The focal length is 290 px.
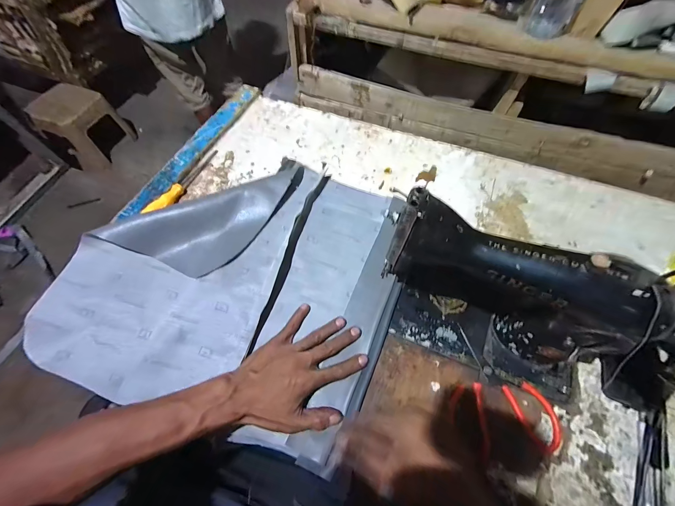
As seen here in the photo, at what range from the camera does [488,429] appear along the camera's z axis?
1.201 feet

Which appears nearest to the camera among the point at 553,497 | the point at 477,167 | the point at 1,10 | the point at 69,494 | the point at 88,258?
the point at 69,494

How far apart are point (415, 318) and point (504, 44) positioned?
522 mm

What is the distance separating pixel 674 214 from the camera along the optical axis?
0.510 metres

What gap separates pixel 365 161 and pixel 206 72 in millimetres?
1142

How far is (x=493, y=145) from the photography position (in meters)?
0.671

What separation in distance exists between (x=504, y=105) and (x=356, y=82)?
0.329 m

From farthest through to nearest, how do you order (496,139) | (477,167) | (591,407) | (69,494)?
(496,139) → (477,167) → (591,407) → (69,494)

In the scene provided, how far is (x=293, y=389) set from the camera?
1.172ft

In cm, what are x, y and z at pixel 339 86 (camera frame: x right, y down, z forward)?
(0.5, -39.8, 68.4)

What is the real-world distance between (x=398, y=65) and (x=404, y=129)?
136 mm

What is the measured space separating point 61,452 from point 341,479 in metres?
0.394

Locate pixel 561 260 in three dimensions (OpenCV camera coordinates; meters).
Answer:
(0.224, 0.007, 0.287)

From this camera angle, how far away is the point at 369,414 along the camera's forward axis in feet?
1.226

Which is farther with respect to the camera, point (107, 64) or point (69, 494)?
point (107, 64)

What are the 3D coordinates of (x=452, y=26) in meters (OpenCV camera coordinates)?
(0.211, -0.417, 0.528)

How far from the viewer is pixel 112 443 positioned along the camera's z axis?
0.280 m

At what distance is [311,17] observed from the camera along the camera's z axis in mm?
575

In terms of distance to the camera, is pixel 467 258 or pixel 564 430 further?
pixel 564 430

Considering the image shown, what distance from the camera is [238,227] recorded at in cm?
49.5

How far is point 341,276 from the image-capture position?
0.466 meters

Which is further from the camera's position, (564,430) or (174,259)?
(174,259)

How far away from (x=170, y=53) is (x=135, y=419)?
4.677 feet
